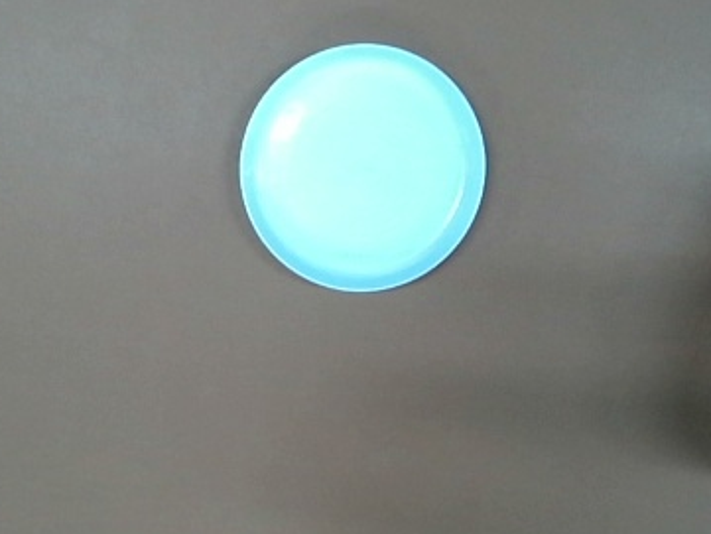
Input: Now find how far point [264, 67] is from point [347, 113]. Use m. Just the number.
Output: 0.073
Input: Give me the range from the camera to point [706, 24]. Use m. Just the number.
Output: 0.594
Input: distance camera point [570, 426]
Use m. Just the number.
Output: 0.628
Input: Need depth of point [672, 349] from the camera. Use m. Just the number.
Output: 0.622
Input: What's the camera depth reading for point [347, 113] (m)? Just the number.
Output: 0.592
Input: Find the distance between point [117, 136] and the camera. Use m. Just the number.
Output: 0.598
